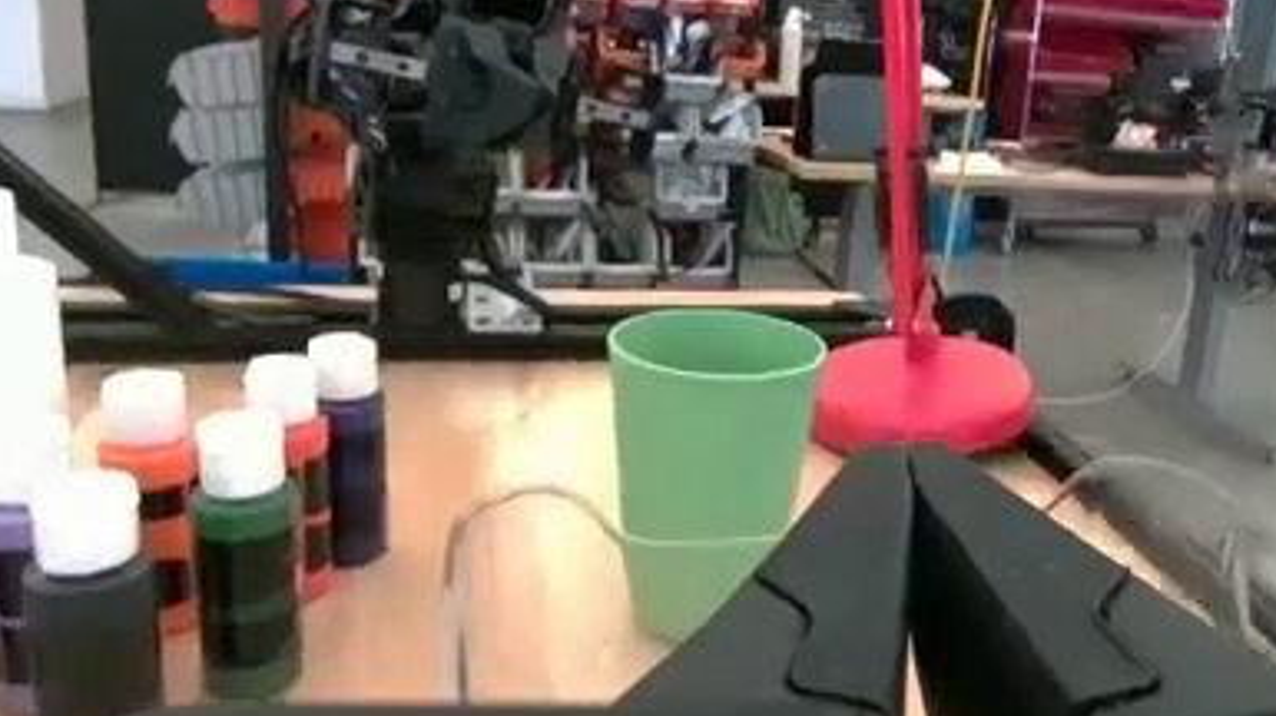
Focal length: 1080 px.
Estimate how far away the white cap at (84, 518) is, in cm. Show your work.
Real span ≈ 3.0 cm
Edge pixels: (84, 472), (84, 575)
Apparent span = 575 - 472 = 103 px
Depth = focal length × real span / apparent span = 1080 × 3.0 / 103 = 31.5 cm
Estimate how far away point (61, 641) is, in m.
0.312
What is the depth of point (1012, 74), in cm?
471.8
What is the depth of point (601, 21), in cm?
228.5
